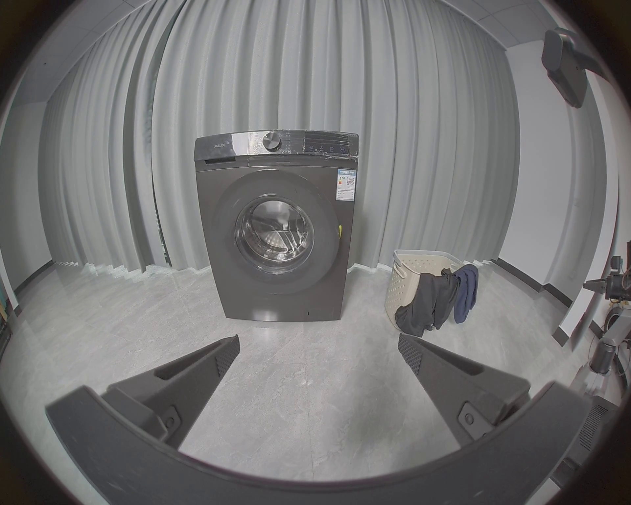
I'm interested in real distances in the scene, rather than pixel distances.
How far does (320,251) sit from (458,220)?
147.3cm

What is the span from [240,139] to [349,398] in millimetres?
976

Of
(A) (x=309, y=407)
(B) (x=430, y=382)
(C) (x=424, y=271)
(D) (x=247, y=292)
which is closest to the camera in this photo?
(B) (x=430, y=382)

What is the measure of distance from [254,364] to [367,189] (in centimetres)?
125.7

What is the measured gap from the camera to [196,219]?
1114mm

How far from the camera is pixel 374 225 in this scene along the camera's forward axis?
1.251 m

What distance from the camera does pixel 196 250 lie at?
3.851 ft

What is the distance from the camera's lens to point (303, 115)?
2.934 feet

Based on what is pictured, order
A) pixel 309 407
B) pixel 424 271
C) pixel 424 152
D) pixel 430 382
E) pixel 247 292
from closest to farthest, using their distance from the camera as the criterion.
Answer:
pixel 430 382 → pixel 309 407 → pixel 247 292 → pixel 424 271 → pixel 424 152

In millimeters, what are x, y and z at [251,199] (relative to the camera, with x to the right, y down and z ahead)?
(-223, -186, 570)

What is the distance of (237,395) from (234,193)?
28.61 inches

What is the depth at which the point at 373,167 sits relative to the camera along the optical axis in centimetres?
110.5

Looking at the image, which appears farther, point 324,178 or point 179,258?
point 179,258

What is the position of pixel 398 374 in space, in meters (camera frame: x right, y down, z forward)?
(0.340, 0.498, 0.560)

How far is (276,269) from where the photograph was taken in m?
0.697

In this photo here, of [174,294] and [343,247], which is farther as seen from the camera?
[174,294]

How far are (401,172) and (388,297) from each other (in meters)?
0.890

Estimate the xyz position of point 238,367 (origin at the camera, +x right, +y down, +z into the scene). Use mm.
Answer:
(-313, 469, 578)

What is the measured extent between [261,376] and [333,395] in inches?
10.99

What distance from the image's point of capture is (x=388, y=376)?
55.7 cm

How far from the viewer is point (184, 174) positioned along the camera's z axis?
3.125 ft

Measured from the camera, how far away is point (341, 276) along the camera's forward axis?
28.66 inches

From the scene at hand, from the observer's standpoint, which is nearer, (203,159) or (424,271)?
(203,159)
